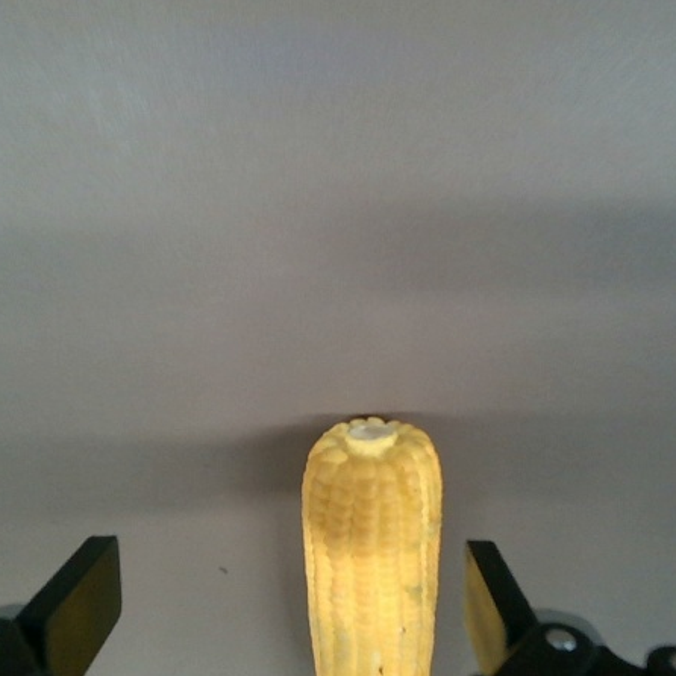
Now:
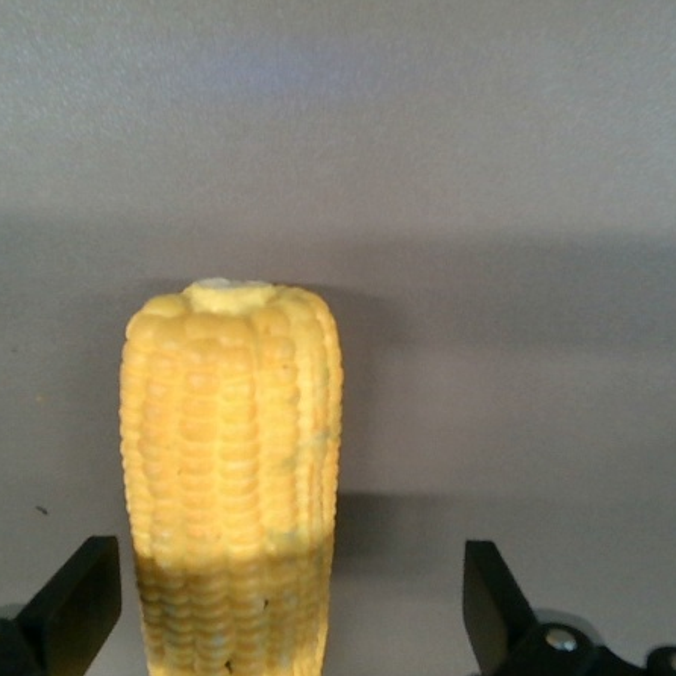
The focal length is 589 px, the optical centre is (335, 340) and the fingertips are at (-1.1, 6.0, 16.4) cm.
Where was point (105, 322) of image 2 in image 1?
[274, 443]
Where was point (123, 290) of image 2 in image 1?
[289, 421]
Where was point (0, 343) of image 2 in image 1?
[196, 462]
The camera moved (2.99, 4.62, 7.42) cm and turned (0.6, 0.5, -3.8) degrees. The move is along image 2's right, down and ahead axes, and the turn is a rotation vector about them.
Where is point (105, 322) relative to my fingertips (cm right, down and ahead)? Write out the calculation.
Match in image 1: (274, 443)
Lens distortion: small
Corrected for the turn = (274, 443) rotated by (-0.6, -0.5, 3.8) degrees = (262, 445)
Parallax in x = 262 - 105 = 157 px
Pixels from centre = 262 - 335 = -73 px
Depth = (focal length × move right - pixels from centre × move ahead) / parallax = (589 × 2.99 - (-73) × 7.42) / 157 = (1761.11 - (-541.66)) / 157 = 2302.77 / 157 = 14.7 cm
Right of the camera = (x - centre x) × depth / focal length = (105 - 335) × 14.7 / 589 = -5.7 cm
Down from the camera = (y - centre y) × depth / focal length = (322 - 340) × 14.7 / 589 = -0.4 cm
Offset = (right, down, depth) - fingertips = (-5.7, -0.4, 14.7) - (-1.1, 6.0, 16.4) = (-4.6, -6.4, -1.7) cm
Would the fingertips close on that exact spot? no
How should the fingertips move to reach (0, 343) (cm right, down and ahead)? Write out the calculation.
Match in image 1: (196, 462)
Lens distortion: small
Corrected for the turn = (196, 462) rotated by (-0.6, -0.5, 3.8) degrees = (182, 459)
Parallax in x = 182 - 0 = 182 px
Pixels from centre = 182 - 335 = -153 px
Depth = (focal length × move right - pixels from centre × move ahead) / parallax = (589 × 2.99 - (-153) × 7.42) / 182 = (1761.11 - (-1135.26)) / 182 = 2896.37 / 182 = 15.9 cm
Right of the camera = (x - centre x) × depth / focal length = (0 - 335) × 15.9 / 589 = -9.0 cm
Down from the camera = (y - centre y) × depth / focal length = (343 - 340) × 15.9 / 589 = 0.1 cm
Offset = (right, down, depth) - fingertips = (-9.0, 0.1, 15.9) - (-1.1, 6.0, 16.4) = (-7.9, -5.9, -0.5) cm
Would the fingertips close on that exact spot? no
